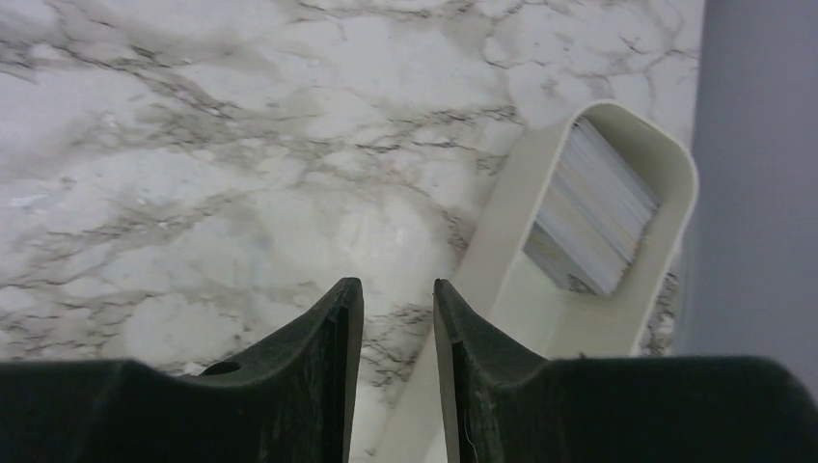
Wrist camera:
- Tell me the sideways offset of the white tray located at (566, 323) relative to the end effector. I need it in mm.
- right: 124 millimetres
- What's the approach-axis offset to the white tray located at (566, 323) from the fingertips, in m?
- 0.071 metres
